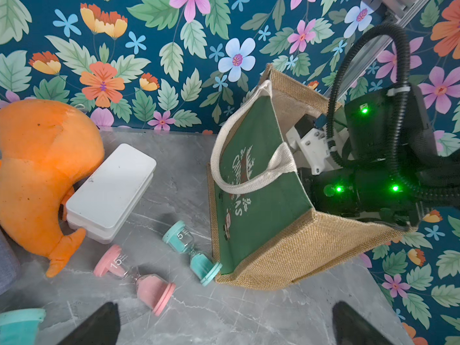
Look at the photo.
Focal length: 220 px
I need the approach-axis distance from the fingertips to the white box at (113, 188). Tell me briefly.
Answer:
Close to 0.224m.
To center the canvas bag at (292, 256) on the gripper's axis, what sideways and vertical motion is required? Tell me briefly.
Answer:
Move the gripper 0.085m to the right and 0.119m down.
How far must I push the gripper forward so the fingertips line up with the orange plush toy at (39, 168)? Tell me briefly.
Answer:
The orange plush toy at (39, 168) is 0.193m ahead.
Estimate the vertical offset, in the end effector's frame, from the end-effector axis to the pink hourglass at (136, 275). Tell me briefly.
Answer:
The gripper should go 0.166m down.
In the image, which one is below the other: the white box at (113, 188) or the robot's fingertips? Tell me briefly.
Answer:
In the image, the robot's fingertips are below the white box at (113, 188).
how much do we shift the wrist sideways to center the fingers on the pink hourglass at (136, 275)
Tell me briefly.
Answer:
My estimate is 0.136m to the left.
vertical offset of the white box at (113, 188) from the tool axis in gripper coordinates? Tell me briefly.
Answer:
The gripper should go 0.056m down.
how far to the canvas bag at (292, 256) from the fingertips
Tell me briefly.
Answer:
Looks like 0.216m.
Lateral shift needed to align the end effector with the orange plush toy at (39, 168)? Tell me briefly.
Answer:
For the orange plush toy at (39, 168): 0.238m to the left.
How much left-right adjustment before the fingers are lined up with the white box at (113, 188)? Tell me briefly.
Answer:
Best guess: 0.169m to the left.
